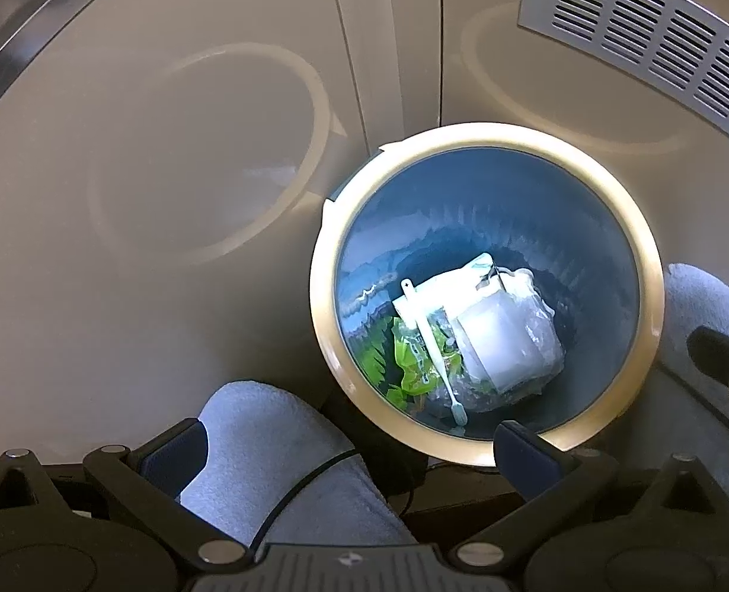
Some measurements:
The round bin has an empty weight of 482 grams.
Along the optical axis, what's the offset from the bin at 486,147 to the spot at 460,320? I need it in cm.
14 cm.
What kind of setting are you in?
You are indoors, in a corner with glossy beige panels.
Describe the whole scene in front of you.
You are looking down into a round bin with a dark blue inside and a cream-coloured rim, holding a white toothbrush, clear plastic, white items and a bright green wrapper. Glossy beige panels stand behind it, with a grey slotted vent at the top right. Soft blue-grey fabric shapes lie on either side below the bin, and your black gripper fingers show along the bottom edge.
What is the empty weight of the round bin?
The round bin weighs 482 grams when empty.
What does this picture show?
It shows a view from above of a round bin with a little rubbish in it, standing against glossy beige panels, with your gripper at the bottom of the view.
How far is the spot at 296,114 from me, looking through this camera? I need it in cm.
29 cm.
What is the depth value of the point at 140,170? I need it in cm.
19 cm.
